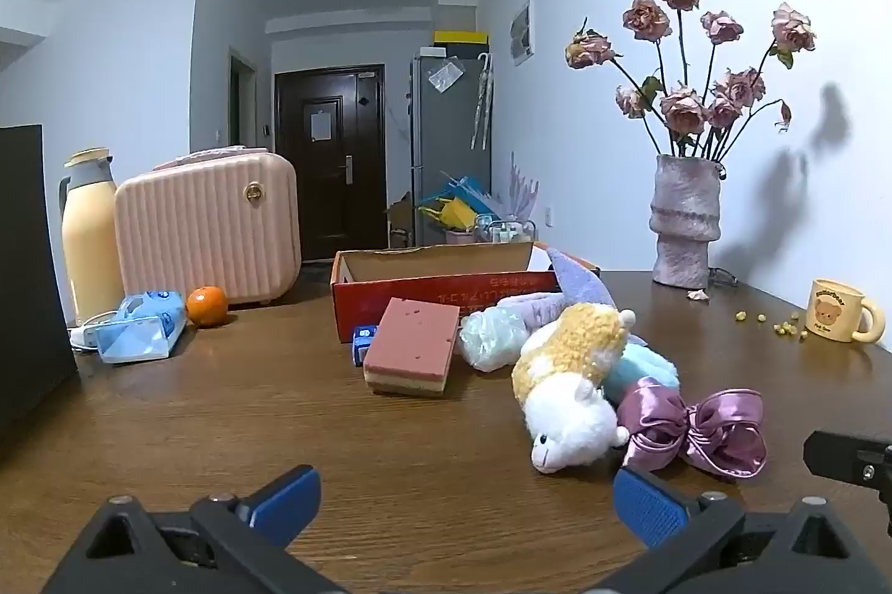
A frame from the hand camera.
Suppose the camera were aimed squarely at the yellow-and-white plush toy. Which way, right or left, should it pan to center the pink sponge block seen at [407, 359]? Format: JSON

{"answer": "left"}

If the aim is to nudge the pink sponge block seen at [407, 359] so it ends up further from the yellow-and-white plush toy, should the gripper contact the pink sponge block seen at [407, 359] on its right or left side from the camera's perspective? Format: JSON

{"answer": "right"}

Which half of the picture would contain the pink suitcase seen at [212, 218], right or left, after a flip that keeps the top and bottom edges where they are? Format: JSON

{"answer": "right"}

